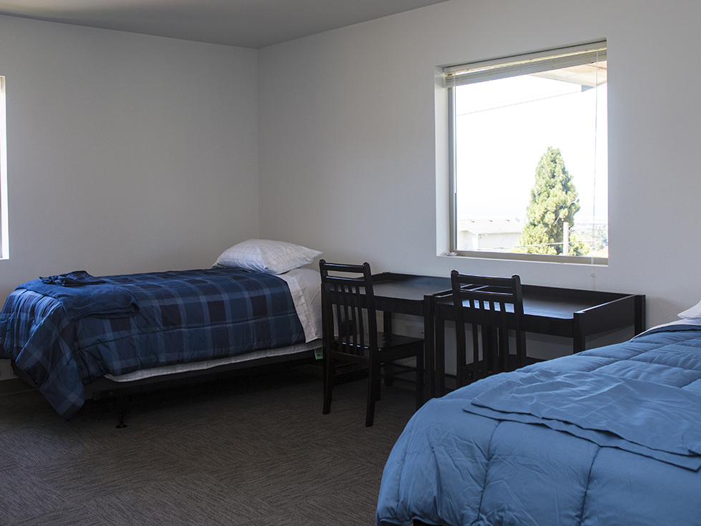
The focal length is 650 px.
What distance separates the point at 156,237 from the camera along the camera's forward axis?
475 centimetres

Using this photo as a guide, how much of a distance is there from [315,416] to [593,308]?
1600 millimetres

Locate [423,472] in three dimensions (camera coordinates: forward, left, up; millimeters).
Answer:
(1689, -191, -544)

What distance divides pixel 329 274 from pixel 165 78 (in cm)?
188

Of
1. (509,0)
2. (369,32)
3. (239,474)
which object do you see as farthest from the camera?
(369,32)

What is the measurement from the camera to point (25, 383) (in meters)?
4.16

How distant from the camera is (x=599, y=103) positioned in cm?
343

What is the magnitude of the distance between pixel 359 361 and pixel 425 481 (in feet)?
5.98

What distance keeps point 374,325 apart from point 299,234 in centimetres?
172

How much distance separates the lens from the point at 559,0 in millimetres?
3418

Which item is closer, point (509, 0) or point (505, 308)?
point (505, 308)

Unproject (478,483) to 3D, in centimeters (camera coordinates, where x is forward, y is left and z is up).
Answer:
(160, -32, -54)

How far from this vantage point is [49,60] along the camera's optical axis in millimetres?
4237

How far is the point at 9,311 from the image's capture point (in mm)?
3718

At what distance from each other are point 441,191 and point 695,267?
1542mm

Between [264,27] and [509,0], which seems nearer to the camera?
[509,0]

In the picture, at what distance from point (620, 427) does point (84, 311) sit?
265 cm

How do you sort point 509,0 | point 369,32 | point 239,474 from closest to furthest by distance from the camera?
point 239,474 → point 509,0 → point 369,32

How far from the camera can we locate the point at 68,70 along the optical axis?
4.32 metres

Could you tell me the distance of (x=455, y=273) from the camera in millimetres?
2862

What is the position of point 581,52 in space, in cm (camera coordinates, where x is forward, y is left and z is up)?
(344, -122, 111)

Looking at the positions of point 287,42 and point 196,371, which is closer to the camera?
point 196,371

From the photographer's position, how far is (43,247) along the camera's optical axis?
4.25m
